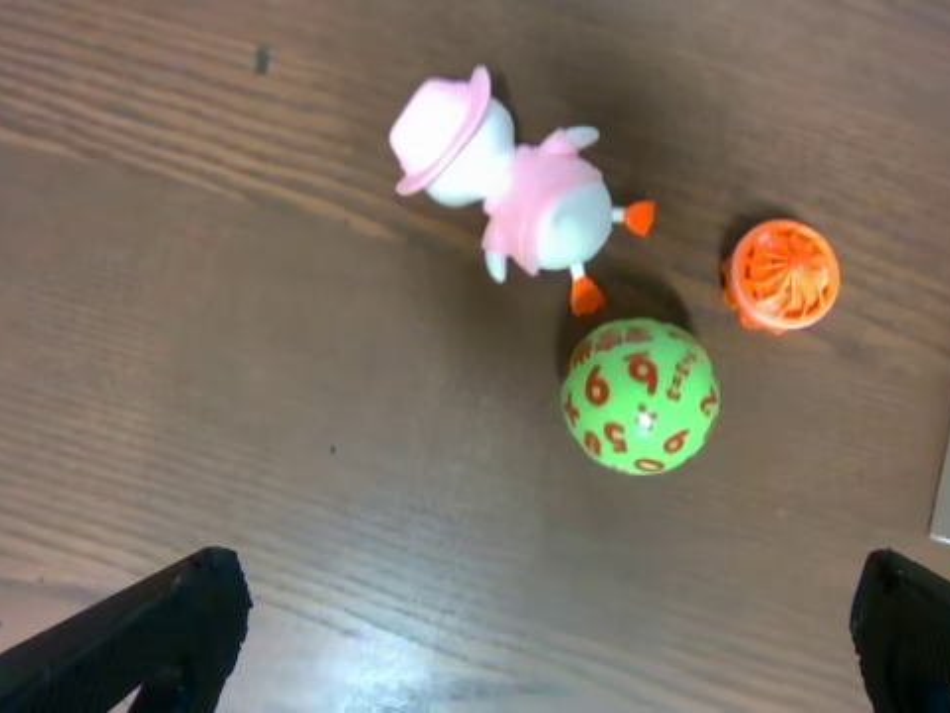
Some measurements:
[request] How far sideways must you move the gripper to be aligned with the green ball? [millimeters] A rough figure will do. Use a full sentence.
[reply] The arm's lateral step to align the jaws with the green ball is 40 millimetres to the right.
[request] what sideways move puts the gripper in line with the orange toy near <782, 280>? [millimeters] A rough figure will do. Use a full sentence.
[reply] I need to move sideways to line up with the orange toy near <782, 280>, and the move is 113 millimetres to the right.
[request] How much does the wrist need to advance for the fingertips to be even with the green ball? [millimeters] A rough figure will do. Use a full sentence.
[reply] The approach-axis offset between the TCP and the green ball is 146 millimetres.
